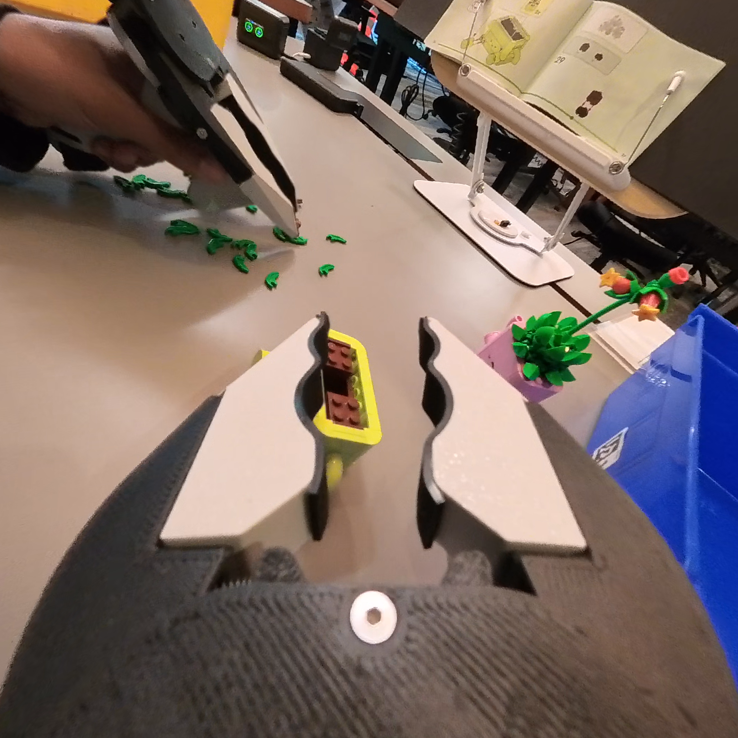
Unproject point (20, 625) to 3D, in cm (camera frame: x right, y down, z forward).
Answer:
(-10.8, 7.9, 12.3)

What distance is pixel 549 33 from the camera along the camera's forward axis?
36.4cm

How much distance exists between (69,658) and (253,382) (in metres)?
0.059

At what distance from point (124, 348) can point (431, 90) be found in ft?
18.098

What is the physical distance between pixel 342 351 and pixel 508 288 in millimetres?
296

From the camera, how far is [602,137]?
348 millimetres

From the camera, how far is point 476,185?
54.0 centimetres

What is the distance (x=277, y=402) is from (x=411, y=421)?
15.7 cm

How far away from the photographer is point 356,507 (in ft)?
0.622

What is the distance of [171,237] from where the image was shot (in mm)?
262

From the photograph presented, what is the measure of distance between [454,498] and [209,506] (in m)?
0.044

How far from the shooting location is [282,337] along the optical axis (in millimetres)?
243

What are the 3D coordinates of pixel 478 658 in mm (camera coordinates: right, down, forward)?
(13, 35, 48)

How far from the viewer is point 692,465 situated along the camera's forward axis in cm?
13.6

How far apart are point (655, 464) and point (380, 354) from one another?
0.536ft

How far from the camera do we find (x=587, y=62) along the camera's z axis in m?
0.349

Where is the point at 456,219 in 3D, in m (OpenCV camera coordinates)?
(0.114, -0.195, 0.485)

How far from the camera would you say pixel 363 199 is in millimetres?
423
